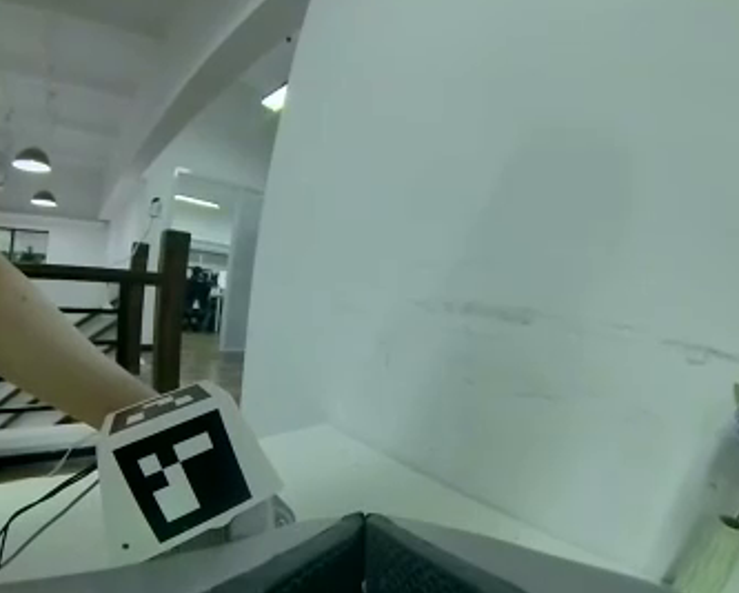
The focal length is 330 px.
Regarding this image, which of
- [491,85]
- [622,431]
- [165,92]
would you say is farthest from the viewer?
[165,92]

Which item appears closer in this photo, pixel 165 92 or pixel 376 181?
pixel 376 181

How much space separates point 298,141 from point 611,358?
35.34 inches

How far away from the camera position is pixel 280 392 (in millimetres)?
849

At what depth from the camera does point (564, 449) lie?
1.213 ft

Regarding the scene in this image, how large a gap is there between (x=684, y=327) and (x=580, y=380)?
141 mm

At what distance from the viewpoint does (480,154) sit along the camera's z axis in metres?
0.515

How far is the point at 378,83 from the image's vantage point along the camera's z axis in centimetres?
70.4

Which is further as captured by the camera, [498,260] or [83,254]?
[83,254]

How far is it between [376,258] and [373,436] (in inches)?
13.50

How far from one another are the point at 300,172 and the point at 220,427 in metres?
0.836

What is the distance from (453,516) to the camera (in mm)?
402

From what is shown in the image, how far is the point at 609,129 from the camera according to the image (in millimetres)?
378

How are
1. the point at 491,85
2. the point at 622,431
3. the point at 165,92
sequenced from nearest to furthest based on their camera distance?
the point at 622,431 → the point at 491,85 → the point at 165,92

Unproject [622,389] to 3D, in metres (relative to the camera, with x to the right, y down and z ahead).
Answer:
(0.306, 0.102, 0.336)

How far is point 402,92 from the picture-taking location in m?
0.649

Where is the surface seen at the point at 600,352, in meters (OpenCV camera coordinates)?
(0.285, 0.060, 0.362)

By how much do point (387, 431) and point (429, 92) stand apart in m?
0.643

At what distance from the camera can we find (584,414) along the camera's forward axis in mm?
362

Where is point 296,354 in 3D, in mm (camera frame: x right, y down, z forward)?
(-182, 140, 810)

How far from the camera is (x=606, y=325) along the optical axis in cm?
36.1

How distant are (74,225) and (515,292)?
574.8 cm

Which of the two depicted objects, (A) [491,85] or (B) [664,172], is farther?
(A) [491,85]
